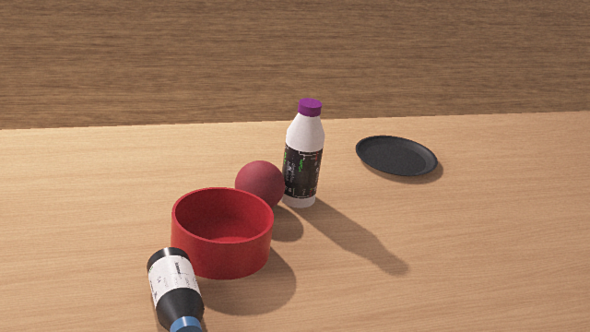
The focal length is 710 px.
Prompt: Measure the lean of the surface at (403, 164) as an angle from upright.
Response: approximately 90 degrees

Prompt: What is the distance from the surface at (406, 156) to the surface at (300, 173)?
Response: approximately 26 centimetres

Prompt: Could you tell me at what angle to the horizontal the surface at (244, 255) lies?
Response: approximately 90 degrees

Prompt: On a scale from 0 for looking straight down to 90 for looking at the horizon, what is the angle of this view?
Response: approximately 61 degrees

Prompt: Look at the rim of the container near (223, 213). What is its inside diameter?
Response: approximately 11 centimetres

